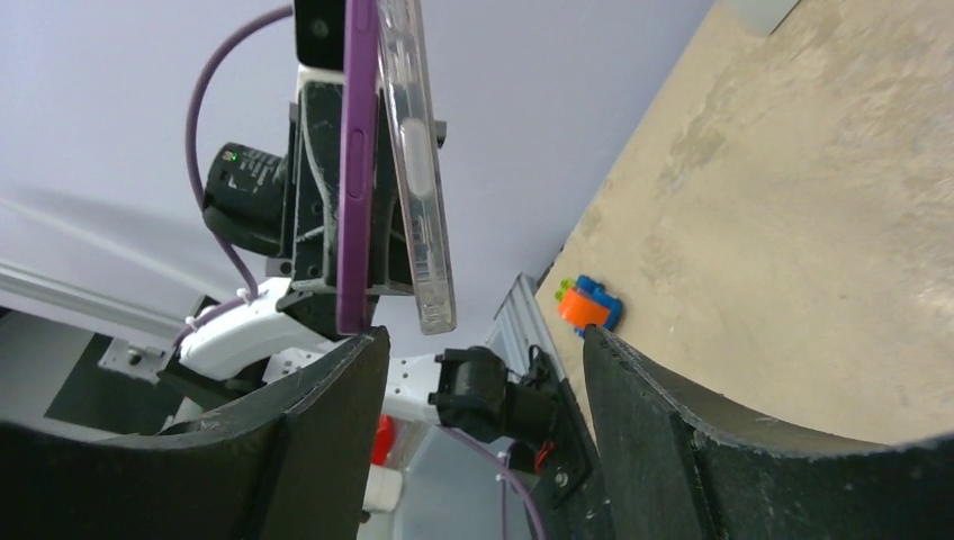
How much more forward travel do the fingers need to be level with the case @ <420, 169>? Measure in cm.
2.6 cm
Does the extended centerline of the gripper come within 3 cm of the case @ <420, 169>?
no
